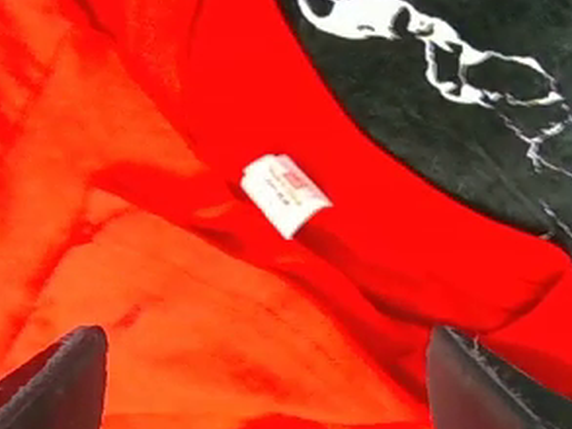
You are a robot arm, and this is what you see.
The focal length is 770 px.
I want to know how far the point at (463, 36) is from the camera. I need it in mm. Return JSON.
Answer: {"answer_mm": 247}
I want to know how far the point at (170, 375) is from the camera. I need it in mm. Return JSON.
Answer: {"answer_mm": 305}
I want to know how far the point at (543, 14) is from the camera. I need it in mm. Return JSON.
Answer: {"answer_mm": 239}
